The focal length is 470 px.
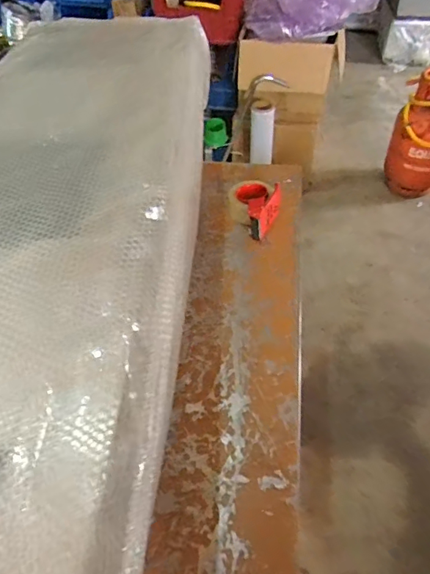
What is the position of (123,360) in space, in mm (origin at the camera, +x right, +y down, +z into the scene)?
(-105, 84, 533)

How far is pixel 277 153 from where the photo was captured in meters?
2.624

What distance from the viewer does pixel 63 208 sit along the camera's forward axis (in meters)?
0.725

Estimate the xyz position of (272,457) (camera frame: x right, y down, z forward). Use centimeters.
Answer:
(9.7, 28.7, 78.8)

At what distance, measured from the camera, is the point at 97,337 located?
0.548 m

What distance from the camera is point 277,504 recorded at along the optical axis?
740mm

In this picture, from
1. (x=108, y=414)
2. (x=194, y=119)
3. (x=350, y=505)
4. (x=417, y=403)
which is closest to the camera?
(x=108, y=414)

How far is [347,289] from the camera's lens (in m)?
1.880

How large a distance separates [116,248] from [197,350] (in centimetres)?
36.1

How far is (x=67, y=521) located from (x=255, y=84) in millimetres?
2263

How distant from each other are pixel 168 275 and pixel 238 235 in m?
0.558

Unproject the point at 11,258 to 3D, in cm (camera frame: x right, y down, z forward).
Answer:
(-28.7, -4.0, 65.2)

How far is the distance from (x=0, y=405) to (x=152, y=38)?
1.149 m

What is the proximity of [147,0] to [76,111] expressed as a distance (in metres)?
1.929

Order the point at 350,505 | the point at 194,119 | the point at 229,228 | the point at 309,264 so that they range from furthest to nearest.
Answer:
the point at 309,264, the point at 350,505, the point at 229,228, the point at 194,119

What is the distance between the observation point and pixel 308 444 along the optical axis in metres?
1.481

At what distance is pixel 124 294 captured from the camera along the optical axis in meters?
0.594

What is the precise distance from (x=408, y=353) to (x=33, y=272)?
4.981 ft

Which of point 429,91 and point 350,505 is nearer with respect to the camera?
point 350,505

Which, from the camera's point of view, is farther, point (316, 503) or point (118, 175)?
point (316, 503)

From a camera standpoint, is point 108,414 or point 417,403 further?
point 417,403

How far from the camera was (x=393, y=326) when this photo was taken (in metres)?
1.811

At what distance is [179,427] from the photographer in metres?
0.821
